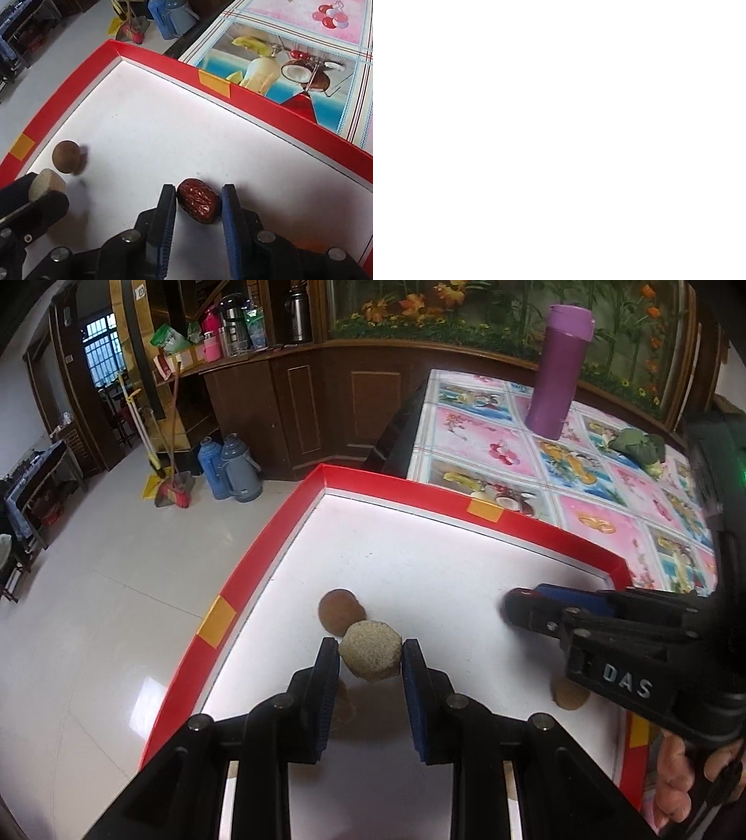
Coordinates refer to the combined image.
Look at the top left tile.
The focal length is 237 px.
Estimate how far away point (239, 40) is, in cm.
19.8
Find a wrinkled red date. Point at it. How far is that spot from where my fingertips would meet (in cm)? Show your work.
Where the fingertips would meet: at (198, 199), depth ≈ 12.9 cm
Wrinkled red date: at (199, 201), depth ≈ 11.8 cm
Forward = object depth - fingertip depth = 11.8 - 12.9 = -1.1 cm
Right of the fingertips ≈ 0.0 cm
Down from the fingertips ≈ -0.2 cm
Straight-line distance = sqrt(forward^2 + right^2 + down^2) = sqrt((-1.1)^2 + 0.0^2 + (-0.2)^2) = 1.1 cm
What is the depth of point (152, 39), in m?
1.67
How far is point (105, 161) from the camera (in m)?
0.16
